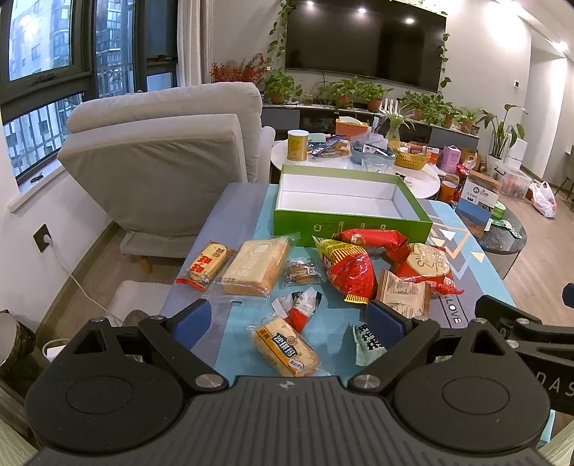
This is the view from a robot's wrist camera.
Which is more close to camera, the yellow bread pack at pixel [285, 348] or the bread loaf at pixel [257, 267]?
the yellow bread pack

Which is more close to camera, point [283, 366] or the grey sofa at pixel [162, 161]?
point [283, 366]

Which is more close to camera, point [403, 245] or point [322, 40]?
point [403, 245]

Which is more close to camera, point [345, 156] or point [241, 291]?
point [241, 291]

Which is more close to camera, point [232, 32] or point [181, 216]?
point [181, 216]

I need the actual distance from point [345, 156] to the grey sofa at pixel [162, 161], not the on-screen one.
about 31.9 inches

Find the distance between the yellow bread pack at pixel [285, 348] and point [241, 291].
about 4.0 inches

